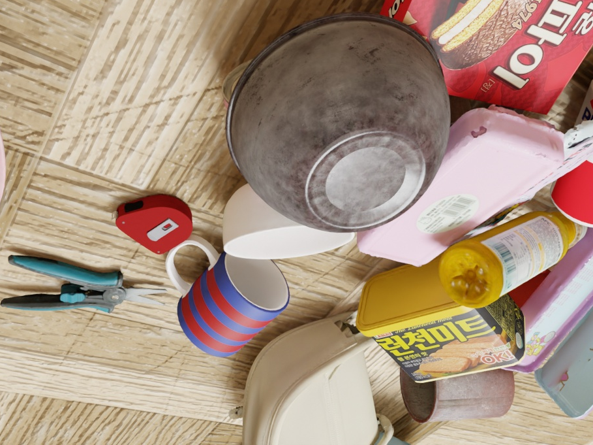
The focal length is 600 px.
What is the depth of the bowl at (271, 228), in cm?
48.4
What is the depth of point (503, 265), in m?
0.496
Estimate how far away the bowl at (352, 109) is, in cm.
36.5
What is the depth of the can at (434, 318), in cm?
58.4
